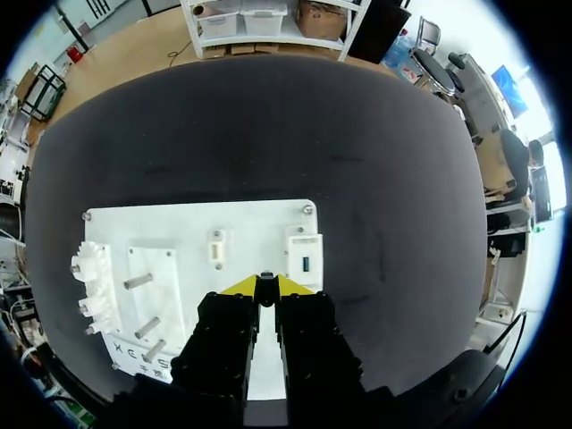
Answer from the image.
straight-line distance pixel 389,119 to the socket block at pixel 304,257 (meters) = 0.23
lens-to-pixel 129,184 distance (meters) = 0.17
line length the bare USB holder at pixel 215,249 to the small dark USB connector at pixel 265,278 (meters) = 0.07
